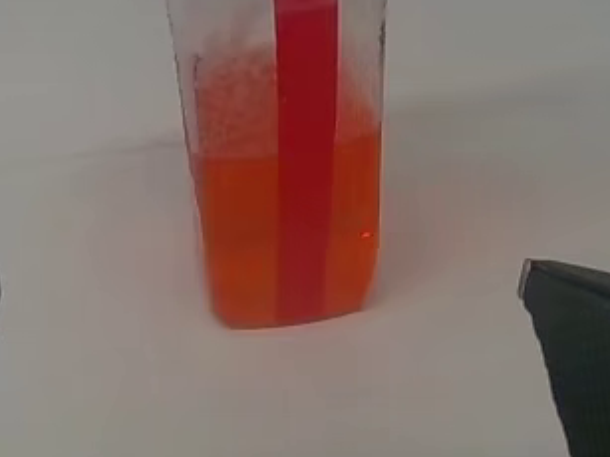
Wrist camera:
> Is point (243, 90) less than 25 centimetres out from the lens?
yes
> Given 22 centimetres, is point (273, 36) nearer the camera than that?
yes
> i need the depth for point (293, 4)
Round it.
I'd estimate 15 centimetres.
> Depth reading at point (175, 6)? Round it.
The camera is 15 centimetres from point (175, 6).
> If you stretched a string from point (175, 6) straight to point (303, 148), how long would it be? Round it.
4 centimetres or so.
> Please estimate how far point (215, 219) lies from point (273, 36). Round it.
I'd say 4 centimetres.
